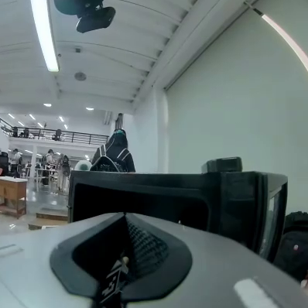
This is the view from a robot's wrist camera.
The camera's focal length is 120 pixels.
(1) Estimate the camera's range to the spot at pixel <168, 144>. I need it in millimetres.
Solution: approx. 1874 mm
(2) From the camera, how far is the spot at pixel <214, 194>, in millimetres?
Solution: approx. 132 mm
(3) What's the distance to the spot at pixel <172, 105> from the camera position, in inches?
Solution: approx. 74.8 in
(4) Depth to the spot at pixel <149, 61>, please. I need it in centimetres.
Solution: approx. 178.9 cm
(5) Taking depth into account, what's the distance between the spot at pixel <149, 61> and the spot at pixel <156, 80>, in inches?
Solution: approx. 14.1 in
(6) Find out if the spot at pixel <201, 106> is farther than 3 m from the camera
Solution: no
